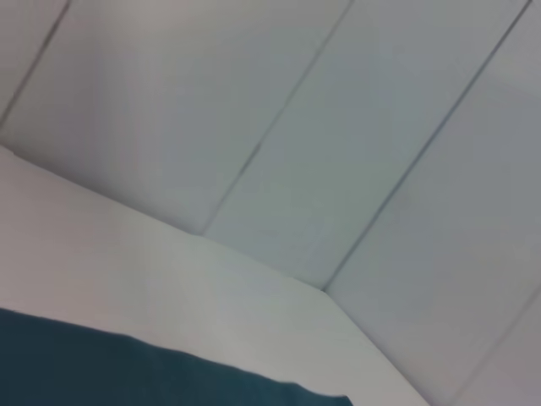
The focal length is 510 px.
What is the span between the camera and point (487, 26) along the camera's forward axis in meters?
1.105

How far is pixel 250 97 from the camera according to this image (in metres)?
0.925

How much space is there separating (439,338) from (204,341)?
56.4 cm

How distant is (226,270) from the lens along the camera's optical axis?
911 millimetres

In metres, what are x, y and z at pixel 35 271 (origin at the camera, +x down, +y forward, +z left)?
(0.067, 0.534, 0.235)

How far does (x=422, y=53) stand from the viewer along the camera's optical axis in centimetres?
105.6

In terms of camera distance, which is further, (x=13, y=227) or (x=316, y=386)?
(x=316, y=386)

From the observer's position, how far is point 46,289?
1.696 feet

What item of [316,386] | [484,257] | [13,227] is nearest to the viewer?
[13,227]

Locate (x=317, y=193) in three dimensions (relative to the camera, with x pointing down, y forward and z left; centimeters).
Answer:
(-2.8, 109.0, -11.1)

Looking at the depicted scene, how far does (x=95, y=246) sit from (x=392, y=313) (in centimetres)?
66.3

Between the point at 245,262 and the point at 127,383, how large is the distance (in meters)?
0.573

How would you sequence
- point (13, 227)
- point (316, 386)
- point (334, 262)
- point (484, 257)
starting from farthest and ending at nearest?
point (334, 262), point (484, 257), point (316, 386), point (13, 227)

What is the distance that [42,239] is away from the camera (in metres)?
0.604

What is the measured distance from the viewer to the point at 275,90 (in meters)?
0.939

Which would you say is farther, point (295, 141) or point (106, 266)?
point (295, 141)

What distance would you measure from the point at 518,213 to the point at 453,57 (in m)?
0.360

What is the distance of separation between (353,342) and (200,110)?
52.8 centimetres

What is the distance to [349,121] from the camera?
1.045 m

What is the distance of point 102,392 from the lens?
0.429 m

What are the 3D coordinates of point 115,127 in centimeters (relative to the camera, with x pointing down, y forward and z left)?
(-13.0, 84.6, 24.4)

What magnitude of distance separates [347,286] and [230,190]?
393mm

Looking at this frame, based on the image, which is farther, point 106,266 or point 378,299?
point 378,299
